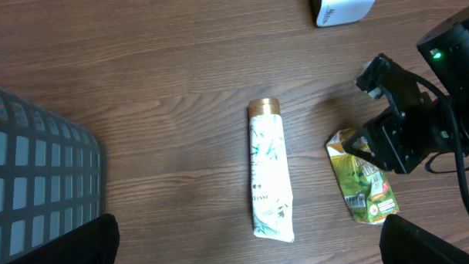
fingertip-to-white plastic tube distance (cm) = 26.4
